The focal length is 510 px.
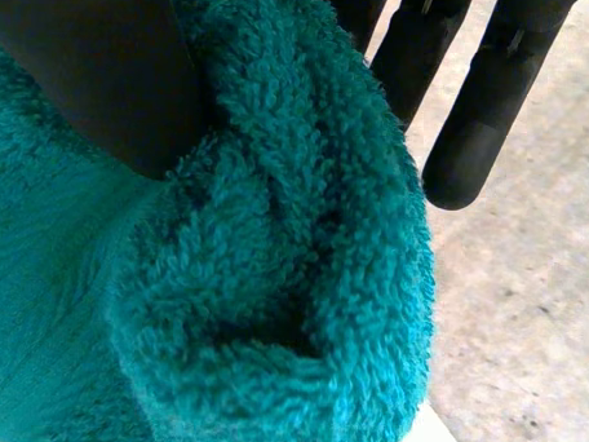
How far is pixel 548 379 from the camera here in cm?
54.0

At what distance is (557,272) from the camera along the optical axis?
1.815 ft

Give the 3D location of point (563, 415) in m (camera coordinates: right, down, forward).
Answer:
(0.276, 0.199, 0.528)

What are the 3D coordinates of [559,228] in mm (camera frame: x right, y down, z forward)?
(293, 8, 560)

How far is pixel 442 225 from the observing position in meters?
0.62

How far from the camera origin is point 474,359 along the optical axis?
577mm

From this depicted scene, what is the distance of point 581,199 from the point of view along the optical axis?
0.55 meters

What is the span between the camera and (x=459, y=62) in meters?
0.64

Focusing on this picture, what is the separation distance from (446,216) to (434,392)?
20.5 cm

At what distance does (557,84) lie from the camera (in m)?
0.59

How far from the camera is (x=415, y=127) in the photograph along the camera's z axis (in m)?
0.66

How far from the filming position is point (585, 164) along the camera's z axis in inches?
21.99

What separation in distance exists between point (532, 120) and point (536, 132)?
0.051 feet

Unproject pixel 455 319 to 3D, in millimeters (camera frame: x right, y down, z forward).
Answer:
(186, 114, 593)
